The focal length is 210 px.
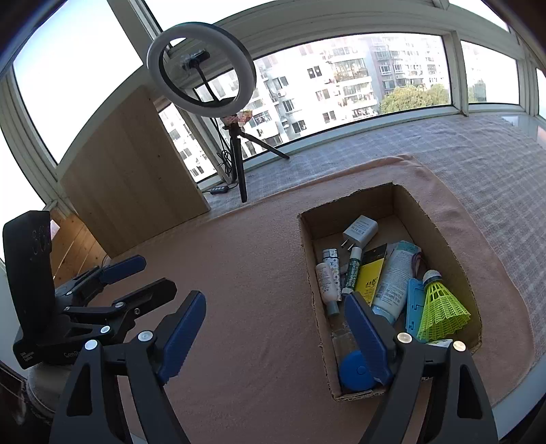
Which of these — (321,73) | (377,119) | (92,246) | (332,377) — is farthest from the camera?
(92,246)

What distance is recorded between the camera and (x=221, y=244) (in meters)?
0.45

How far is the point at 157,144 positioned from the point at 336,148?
48.4 cm

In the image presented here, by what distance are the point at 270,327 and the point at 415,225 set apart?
0.26 m

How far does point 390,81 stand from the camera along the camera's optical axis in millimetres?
447

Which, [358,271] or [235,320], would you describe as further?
[235,320]

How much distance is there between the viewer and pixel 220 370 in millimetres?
261

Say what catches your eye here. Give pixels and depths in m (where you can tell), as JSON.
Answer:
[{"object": "white charger", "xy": [362, 231], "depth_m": 0.290}, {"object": "yellow-green shuttlecock", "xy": [440, 307], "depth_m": 0.152}, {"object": "pink cloth", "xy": [259, 273], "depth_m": 0.355}, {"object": "grey checked cloth", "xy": [478, 164]}, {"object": "yellow box", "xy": [370, 277], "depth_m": 0.241}, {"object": "open cardboard box", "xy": [437, 237], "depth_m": 0.201}]

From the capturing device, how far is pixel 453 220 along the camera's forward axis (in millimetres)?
255

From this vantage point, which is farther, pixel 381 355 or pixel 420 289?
pixel 420 289

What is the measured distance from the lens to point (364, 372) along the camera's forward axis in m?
0.18

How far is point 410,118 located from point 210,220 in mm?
691

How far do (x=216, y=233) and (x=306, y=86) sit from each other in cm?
48.4

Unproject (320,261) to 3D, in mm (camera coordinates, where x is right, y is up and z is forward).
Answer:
(70, -37, 314)

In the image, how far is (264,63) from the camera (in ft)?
1.42

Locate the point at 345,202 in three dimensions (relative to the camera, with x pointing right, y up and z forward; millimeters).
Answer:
(107, 53, 304)

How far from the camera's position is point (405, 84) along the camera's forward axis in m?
0.44

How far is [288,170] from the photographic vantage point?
0.54 m
